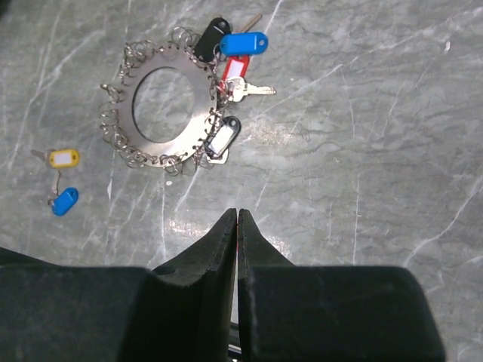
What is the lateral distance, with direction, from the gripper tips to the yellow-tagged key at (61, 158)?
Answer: It's 0.242 meters to the left.
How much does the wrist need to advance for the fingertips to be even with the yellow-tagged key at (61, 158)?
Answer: Around 0.187 meters forward.
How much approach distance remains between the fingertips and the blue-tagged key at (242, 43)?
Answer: About 0.214 meters.
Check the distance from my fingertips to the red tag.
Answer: It measures 0.206 meters.
